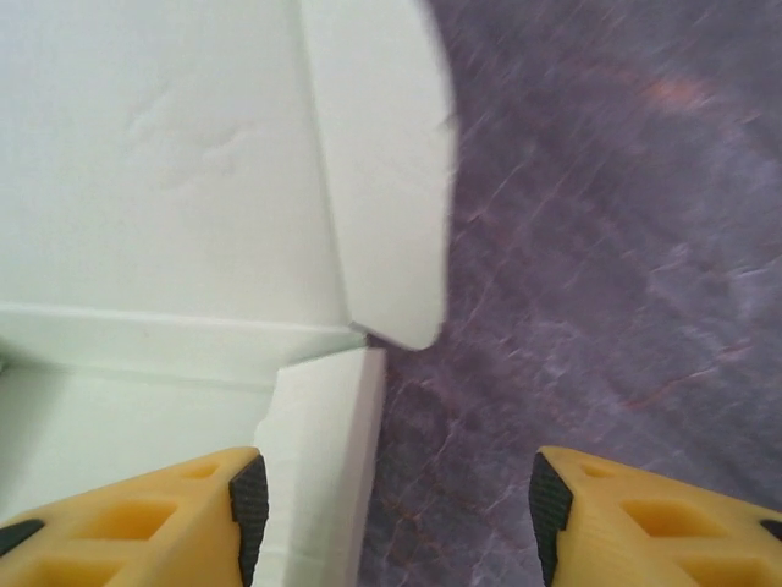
**How far is the box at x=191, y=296 displaced sideways from the gripper fingers? Reply in plain English.**
From here, 2.3 inches left.

**Self-check: in my camera frame, up or down to aim at the box? Reply in plain English.**
Up, in the image.

**how far till the fingertips are even with the box
Reply in plain English.**
About 2.0 inches along the axis.

